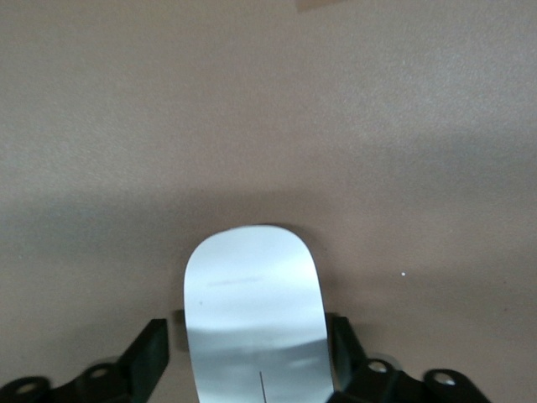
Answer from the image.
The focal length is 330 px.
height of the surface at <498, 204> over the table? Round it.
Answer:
0 cm
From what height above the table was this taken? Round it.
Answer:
14 cm
